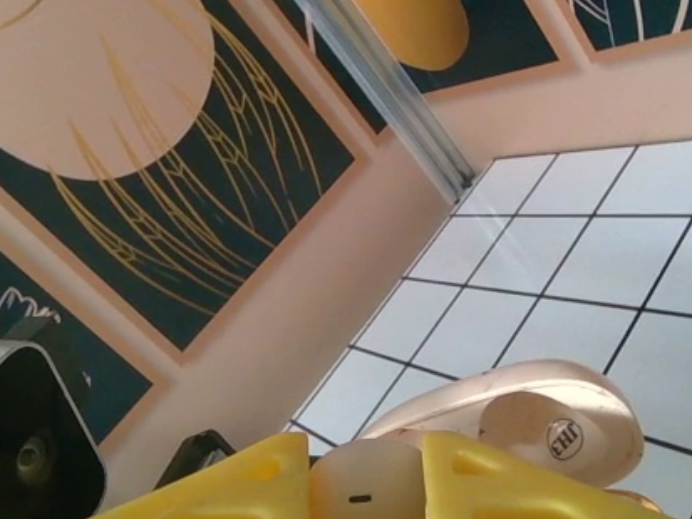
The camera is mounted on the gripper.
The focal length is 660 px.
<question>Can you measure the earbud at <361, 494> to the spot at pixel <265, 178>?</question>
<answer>Roughly 0.683 m.</answer>
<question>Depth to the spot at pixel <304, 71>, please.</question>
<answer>Estimated at 0.769 m.</answer>
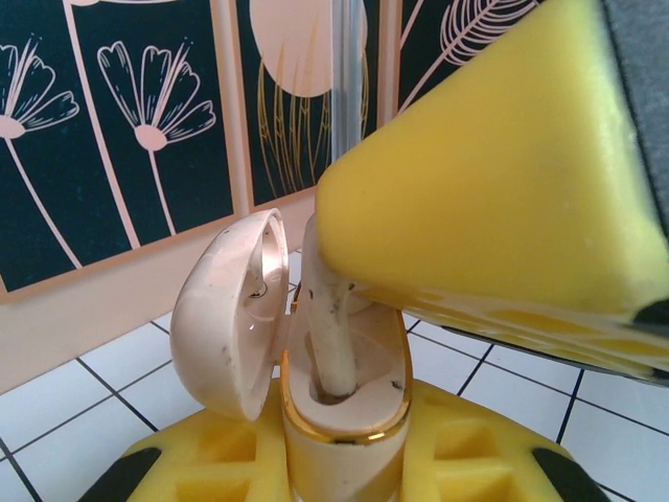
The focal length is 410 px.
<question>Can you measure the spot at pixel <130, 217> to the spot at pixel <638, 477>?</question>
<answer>Roughly 0.597 m.</answer>
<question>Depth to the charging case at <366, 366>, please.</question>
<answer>Estimated at 0.074 m.</answer>
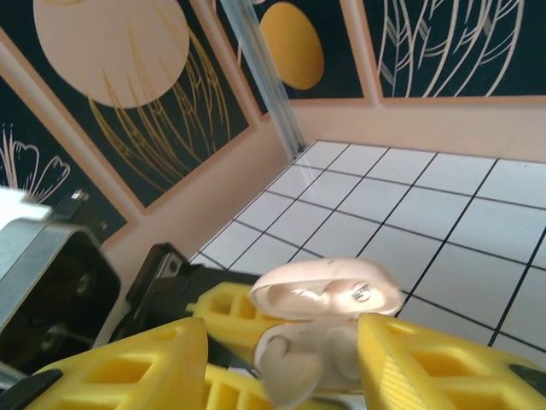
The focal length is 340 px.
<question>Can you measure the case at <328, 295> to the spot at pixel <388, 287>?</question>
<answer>Roughly 0.023 m.</answer>
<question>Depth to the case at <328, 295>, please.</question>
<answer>Estimated at 0.118 m.</answer>
